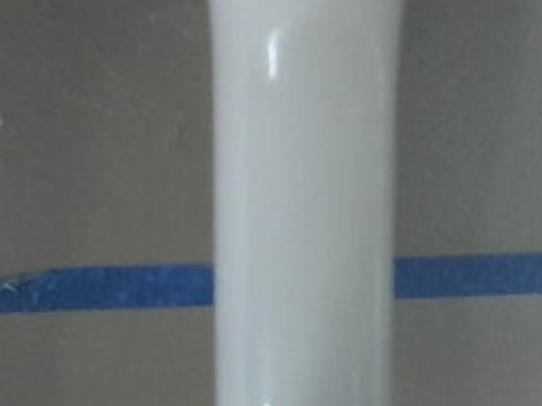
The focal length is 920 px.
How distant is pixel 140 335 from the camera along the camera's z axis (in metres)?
0.193

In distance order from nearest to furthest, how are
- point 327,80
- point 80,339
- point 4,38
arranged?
point 327,80
point 4,38
point 80,339

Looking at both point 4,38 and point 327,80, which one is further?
point 4,38

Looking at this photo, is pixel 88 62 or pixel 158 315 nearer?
pixel 88 62

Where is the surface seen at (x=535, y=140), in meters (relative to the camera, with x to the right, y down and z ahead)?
(0.054, -0.013, 0.193)

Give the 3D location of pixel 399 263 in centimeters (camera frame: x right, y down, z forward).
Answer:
(2.7, 1.3, 19.8)

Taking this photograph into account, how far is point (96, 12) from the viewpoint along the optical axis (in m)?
0.168

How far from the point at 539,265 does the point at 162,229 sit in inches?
3.28

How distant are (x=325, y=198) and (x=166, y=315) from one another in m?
0.078

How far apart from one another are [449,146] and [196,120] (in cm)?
5.2

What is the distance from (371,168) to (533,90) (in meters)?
0.075

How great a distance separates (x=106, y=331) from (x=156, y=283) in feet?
0.050

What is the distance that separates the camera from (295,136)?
0.124 m

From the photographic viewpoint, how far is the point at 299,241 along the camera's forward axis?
12.4cm

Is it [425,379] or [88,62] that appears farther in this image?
[425,379]

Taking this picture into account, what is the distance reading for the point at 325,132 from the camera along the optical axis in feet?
0.408

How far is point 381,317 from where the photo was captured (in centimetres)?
13.0

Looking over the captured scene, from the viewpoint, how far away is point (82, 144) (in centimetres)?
17.6

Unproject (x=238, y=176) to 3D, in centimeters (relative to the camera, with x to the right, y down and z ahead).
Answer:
(-0.4, -0.4, 12.6)

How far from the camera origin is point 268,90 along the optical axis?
12.3 centimetres

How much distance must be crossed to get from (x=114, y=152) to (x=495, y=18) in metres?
0.077

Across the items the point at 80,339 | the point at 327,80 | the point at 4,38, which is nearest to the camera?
the point at 327,80

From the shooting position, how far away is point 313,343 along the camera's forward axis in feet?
0.405
